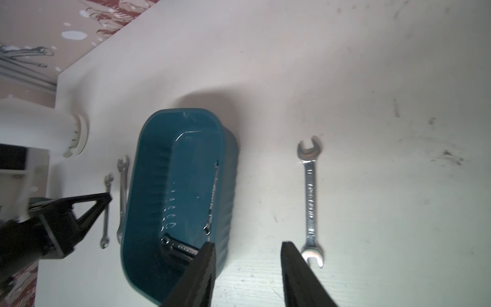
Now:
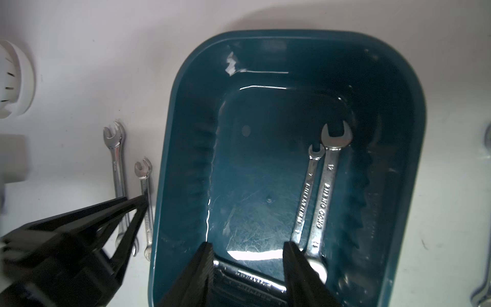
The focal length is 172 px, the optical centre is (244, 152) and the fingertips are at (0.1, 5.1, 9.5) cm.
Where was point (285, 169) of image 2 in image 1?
[204, 177]
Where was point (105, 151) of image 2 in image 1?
[118, 174]
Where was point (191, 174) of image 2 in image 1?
[151, 180]
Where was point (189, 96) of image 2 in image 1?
[148, 140]
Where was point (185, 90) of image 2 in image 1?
[145, 137]
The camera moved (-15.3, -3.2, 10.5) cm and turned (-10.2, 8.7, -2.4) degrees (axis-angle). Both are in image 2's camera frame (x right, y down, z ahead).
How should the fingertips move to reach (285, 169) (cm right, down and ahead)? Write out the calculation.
In image 1: (204, 177)
Lens distortion: small
With the camera's turn undone = (204, 177) rotated by (10.2, -8.7, 2.4) degrees = (175, 144)
Parallax in x = 175 - 285 = -110 px
Pixels from centre = 175 - 244 = -69 px
Depth = (focal length * move right - pixels from centre * move ahead) / parallax = (172 * (-15.3) - (-69) * 10.5) / (-110) = (-2631.6 - (-724.5)) / (-110) = -1907.1 / (-110) = 17.3 cm
Right of the camera: about 4.0 cm
Down from the camera: about 1.6 cm
From the fingertips = (right, down, depth) - fingertips = (4.0, 1.6, 17.3) - (0.1, 5.1, 9.5) = (3.9, -3.5, 7.8) cm
Between the fingers? no
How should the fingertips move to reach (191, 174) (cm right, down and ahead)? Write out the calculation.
In image 1: (151, 180)
Lens distortion: small
With the camera's turn undone = (151, 180) rotated by (10.2, -8.7, 2.4) degrees = (115, 146)
Parallax in x = 115 - 191 = -76 px
Pixels from centre = 115 - 244 = -129 px
Depth = (focal length * move right - pixels from centre * move ahead) / parallax = (172 * (-15.3) - (-129) * 10.5) / (-76) = (-2631.6 - (-1354.5)) / (-76) = -1277.1 / (-76) = 16.8 cm
Right of the camera: about -5.3 cm
Down from the camera: about 2.0 cm
From the fingertips = (right, down, depth) - fingertips = (-5.3, 2.0, 16.8) - (0.1, 5.1, 9.5) = (-5.4, -3.1, 7.3) cm
Between the fingers? no
